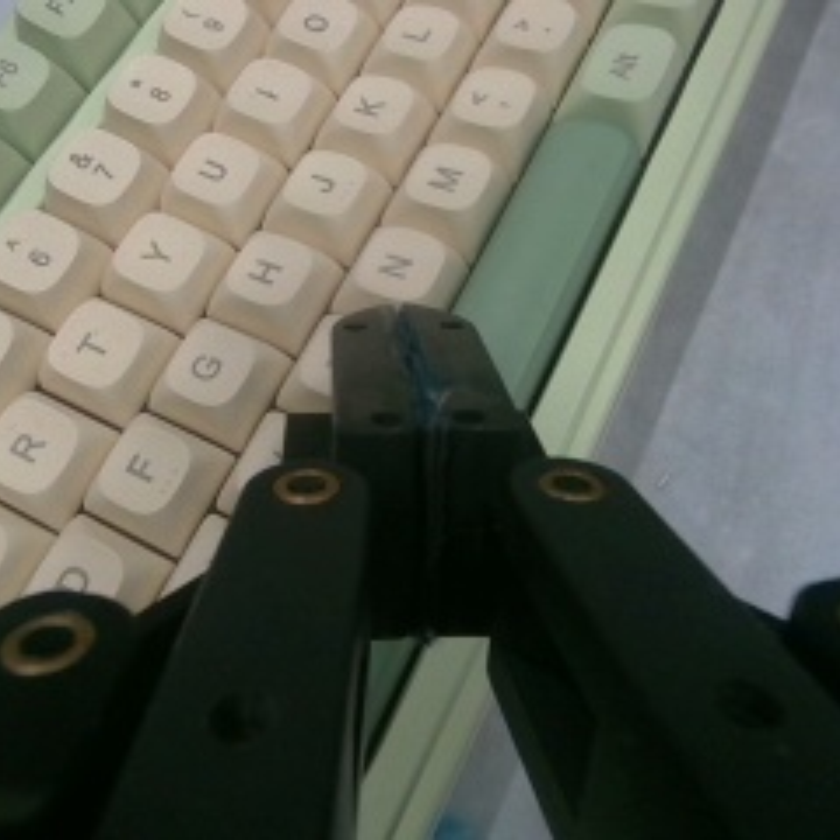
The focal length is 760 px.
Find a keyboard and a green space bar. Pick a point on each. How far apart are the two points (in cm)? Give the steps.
Keyboard: at (201, 173), depth ~ 13.3 cm
Green space bar: at (551, 236), depth ~ 12.3 cm
Difference across the image ~ 6.0 cm
Depth difference = 13.3 - 12.3 = 1.0 cm
Total distance = sqrt(difference across the image**2 + depth difference**2) = sqrt(6.0**2 + 1.0**2) = 6.1 cm
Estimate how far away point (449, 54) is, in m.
0.140
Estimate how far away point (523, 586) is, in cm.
7.4
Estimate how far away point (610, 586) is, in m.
0.064
